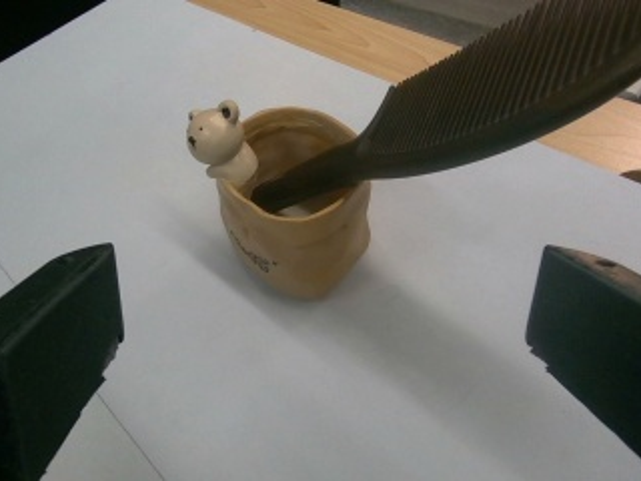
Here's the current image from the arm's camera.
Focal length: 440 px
Compute the depth of the spot at pixel x=41, y=83 in camera coordinates. Answer: about 39.5 cm
Depth reading at the spot at pixel x=139, y=233? Answer: about 28.5 cm
Please identify which of the spot at pixel x=211, y=23 and the spot at pixel x=141, y=113 is nearest the camera. Answer: the spot at pixel x=141, y=113
What's the depth to the spot at pixel x=335, y=113? Answer: about 33.8 cm
Camera-to-spot at pixel x=353, y=101 range? Answer: about 34.4 cm
Could you check if the spot at pixel x=131, y=33 is closer to the camera than 29 cm? Answer: no
